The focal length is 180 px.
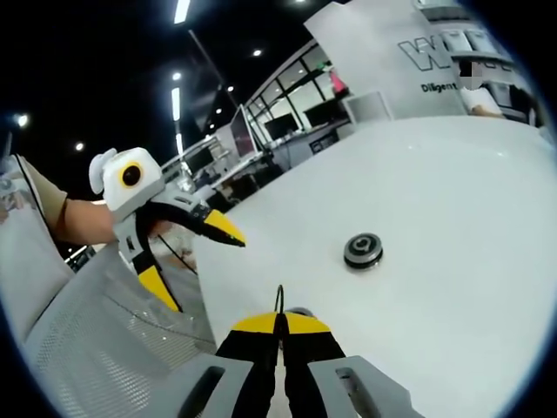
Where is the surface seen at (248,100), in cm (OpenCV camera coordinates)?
(-81.6, -305.0, 389.6)

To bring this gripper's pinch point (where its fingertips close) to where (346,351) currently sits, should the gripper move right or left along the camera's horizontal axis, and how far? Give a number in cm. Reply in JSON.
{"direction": "right", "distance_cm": 4.8}

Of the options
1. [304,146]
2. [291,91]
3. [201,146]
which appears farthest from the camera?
[201,146]

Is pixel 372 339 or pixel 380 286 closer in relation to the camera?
pixel 372 339

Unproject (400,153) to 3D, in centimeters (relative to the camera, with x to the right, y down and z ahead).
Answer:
(30.5, -17.1, 37.3)

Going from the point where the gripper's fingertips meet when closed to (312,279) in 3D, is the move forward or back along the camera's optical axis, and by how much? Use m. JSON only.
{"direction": "forward", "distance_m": 0.074}

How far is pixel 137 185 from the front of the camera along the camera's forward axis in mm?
151

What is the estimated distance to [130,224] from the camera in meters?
0.152

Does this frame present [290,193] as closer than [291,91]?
Yes

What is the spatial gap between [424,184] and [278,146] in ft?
7.350

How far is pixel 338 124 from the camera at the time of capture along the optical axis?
191.8 centimetres

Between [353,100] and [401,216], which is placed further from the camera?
[353,100]

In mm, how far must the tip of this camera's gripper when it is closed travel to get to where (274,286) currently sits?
95

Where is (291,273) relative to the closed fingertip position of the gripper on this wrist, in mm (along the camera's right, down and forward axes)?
(9, 3, 99)

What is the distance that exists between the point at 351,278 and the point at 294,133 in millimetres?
2710

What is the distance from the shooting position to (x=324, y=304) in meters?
0.163

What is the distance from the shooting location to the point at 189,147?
13.948 feet

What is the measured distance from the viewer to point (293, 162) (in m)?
2.247

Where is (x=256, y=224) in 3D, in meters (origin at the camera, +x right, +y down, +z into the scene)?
(-0.055, 0.007, 0.410)

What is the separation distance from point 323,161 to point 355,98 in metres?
1.301

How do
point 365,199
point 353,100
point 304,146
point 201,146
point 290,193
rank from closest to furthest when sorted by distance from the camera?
point 365,199 → point 290,193 → point 353,100 → point 304,146 → point 201,146

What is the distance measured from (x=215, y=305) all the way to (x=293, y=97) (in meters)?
4.115

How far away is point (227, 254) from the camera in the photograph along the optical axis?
0.350m

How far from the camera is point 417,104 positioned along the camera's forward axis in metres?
1.424

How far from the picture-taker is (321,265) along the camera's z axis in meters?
0.211

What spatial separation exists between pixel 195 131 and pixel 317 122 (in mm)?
3009

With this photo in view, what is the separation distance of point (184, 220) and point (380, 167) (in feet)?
1.292
